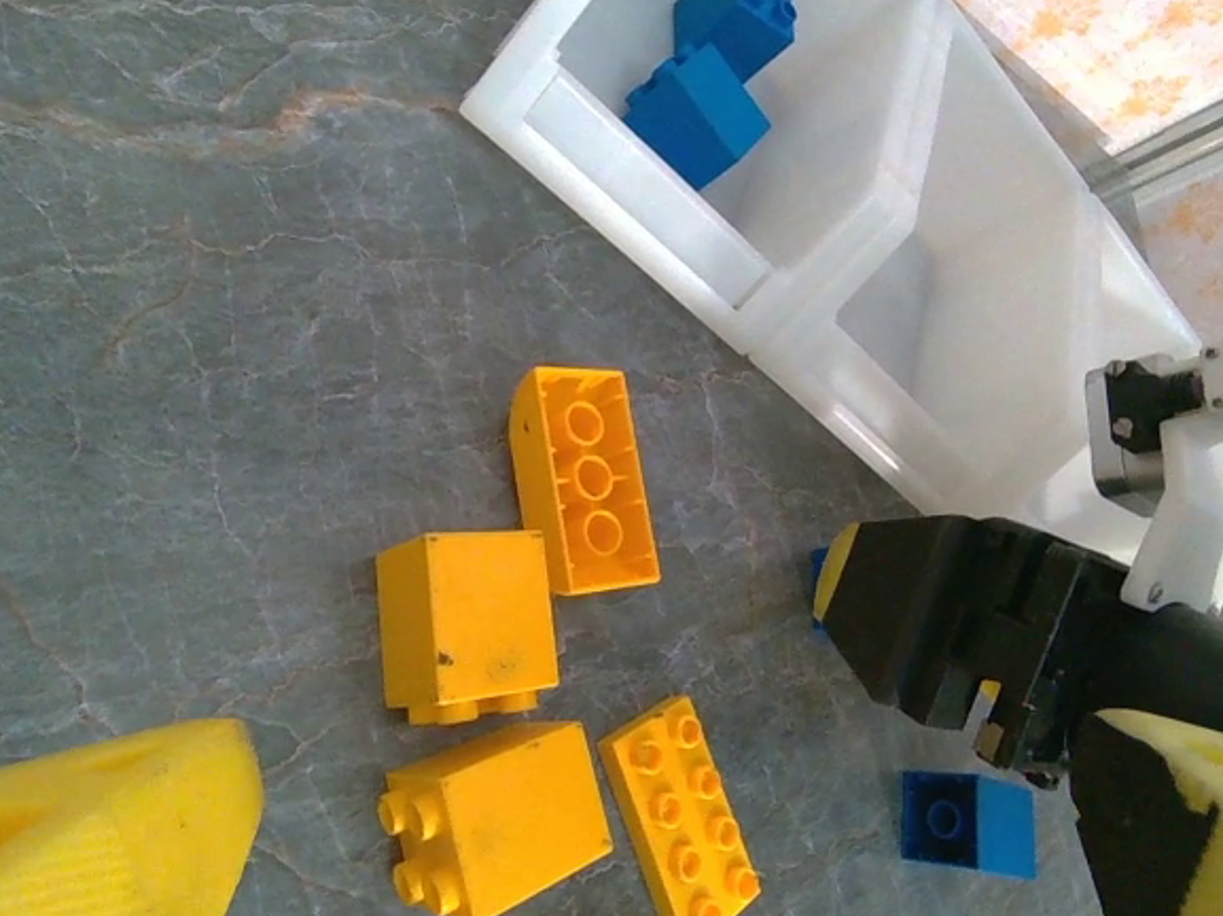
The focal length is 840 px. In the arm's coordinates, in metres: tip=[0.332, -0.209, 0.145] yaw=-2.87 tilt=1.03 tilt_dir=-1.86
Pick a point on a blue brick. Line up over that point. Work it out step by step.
Blue brick: at (967, 823)
Where the gripper would land: (280, 759)
Offset right in the picture ≈ 0.234 m
Offset up in the picture ≈ -0.023 m
Picture right, in the arm's axes = (cos(yaw), sin(yaw)) = (cos(-2.87), sin(-2.87)) = (-0.963, -0.268)
Picture up, in the arm's axes = (-sin(yaw), cos(yaw)) = (0.268, -0.963)
Move = offset right × picture right + offset up × picture up = 0.234 × (-0.963, -0.268) + (-0.023) × (0.268, -0.963) = (-0.232, -0.041) m
New position = tip + move = (0.332, -0.209) + (-0.232, -0.041) = (0.100, -0.250) m
Distance to move = √((-0.232)² + (-0.041)²) = 0.236 m
Lined up to begin with (within 0.02 m)? 0.236 ≥ 0.02, so no
